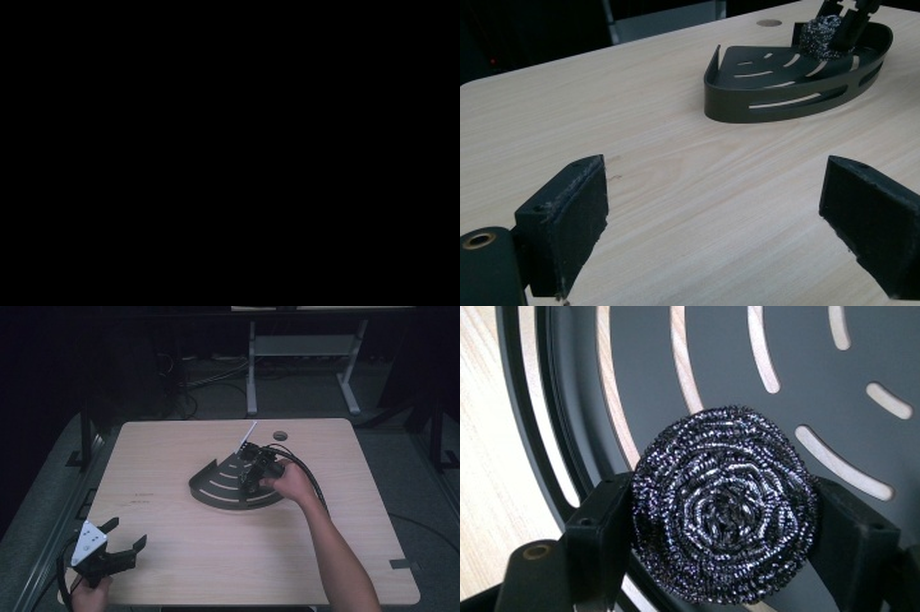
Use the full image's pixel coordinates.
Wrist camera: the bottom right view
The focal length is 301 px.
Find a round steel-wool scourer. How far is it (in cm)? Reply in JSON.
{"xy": [724, 506], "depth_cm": 7.2}
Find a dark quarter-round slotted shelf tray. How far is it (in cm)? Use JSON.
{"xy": [877, 382], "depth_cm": 14.8}
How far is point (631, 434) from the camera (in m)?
0.158
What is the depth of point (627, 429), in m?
0.159
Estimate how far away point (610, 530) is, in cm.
6.6
